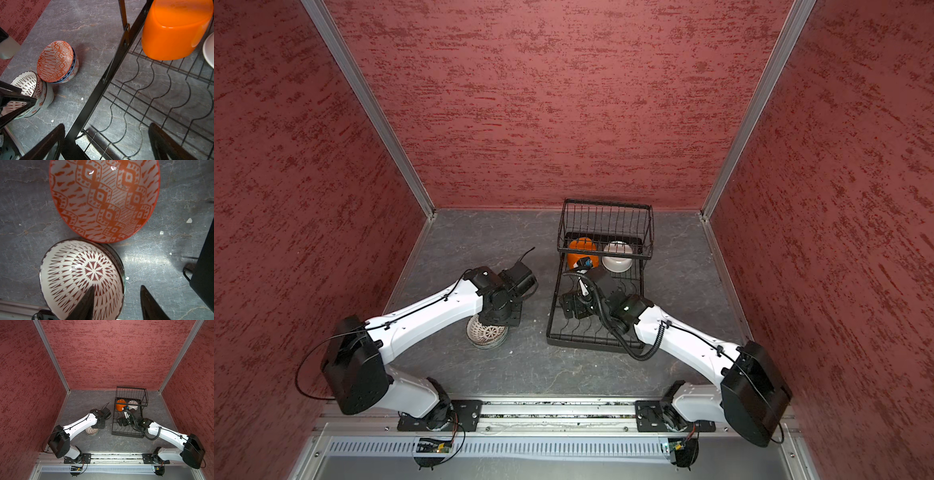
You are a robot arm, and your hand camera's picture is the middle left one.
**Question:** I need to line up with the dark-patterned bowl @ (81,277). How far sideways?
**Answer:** left: 61 millimeters

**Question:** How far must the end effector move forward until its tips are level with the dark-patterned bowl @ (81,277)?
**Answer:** about 53 millimeters

